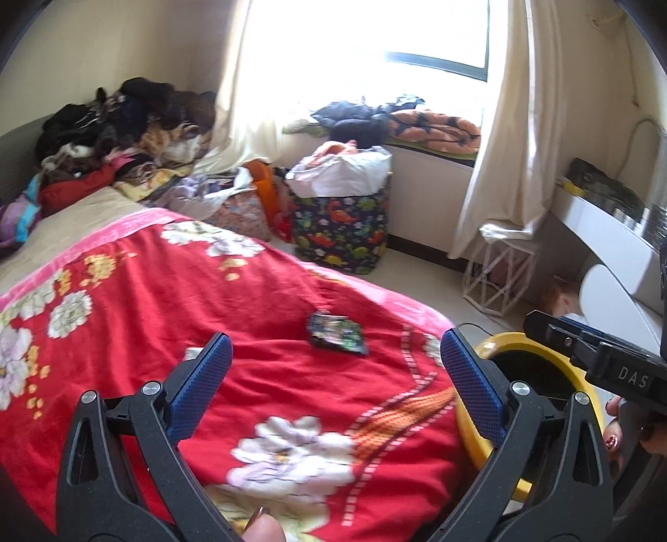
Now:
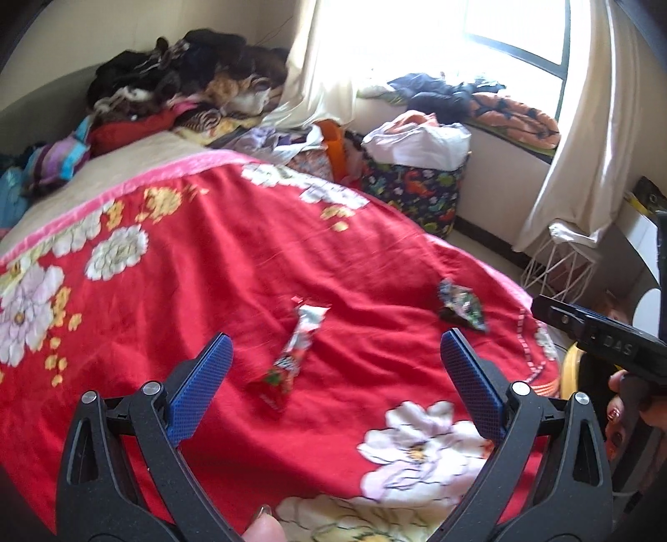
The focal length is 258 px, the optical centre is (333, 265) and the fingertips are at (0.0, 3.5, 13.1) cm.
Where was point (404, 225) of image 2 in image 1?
[290, 266]
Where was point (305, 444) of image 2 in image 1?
[192, 446]
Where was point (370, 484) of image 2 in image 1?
[235, 475]
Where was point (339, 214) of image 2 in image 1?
[233, 265]
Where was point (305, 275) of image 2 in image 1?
[199, 322]
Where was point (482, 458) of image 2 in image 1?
[347, 464]
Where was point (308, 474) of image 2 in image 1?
[193, 466]
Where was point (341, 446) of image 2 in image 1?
[218, 448]
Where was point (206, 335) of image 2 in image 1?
[130, 373]
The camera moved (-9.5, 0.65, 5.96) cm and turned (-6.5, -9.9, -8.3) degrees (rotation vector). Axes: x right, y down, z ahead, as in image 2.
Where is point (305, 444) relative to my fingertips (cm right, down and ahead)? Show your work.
Match in image 1: (192, 446)
Lens distortion: too large to triangulate
Depth by eye ≈ 13.2 cm
Right of the camera ≈ -1.7 cm
Down from the camera ≈ 11.2 cm
From the fingertips = (right, down, depth) - fingertips = (-1.7, 11.2, 13.2) - (0.0, 3.5, 13.1) = (-1.7, 7.7, 0.1) cm
Is that point where the fingertips would close? no
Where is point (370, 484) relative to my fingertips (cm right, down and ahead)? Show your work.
Match in image 1: (235, 475)
Lens distortion: too large to triangulate
Depth by eye ≈ 11.2 cm
Right of the camera ≈ 2.3 cm
Down from the camera ≈ 13.3 cm
From the fingertips = (right, down, depth) - fingertips = (2.3, 13.3, 11.2) - (0.0, 3.5, 13.1) = (2.3, 9.8, -1.9) cm
Is that point where the fingertips would close? no
